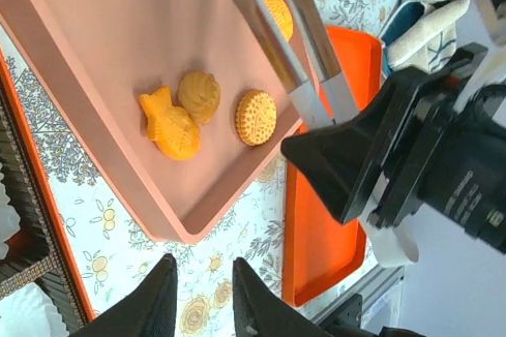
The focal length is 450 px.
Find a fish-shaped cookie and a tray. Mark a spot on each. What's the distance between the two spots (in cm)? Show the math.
Fish-shaped cookie: pixel (175, 132), depth ≈ 31.2 cm
Tray: pixel (120, 20), depth ≈ 28.4 cm
Gap in the image plane ≈ 7.6 cm
Depth gap = 31.2 - 28.4 = 2.8 cm
Straight-line distance = sqrt(gap in the image plane^2 + depth gap^2) = sqrt(7.6^2 + 2.8^2) = 8.1 cm
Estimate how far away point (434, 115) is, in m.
0.210
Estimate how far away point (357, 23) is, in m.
0.562
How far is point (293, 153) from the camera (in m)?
0.308
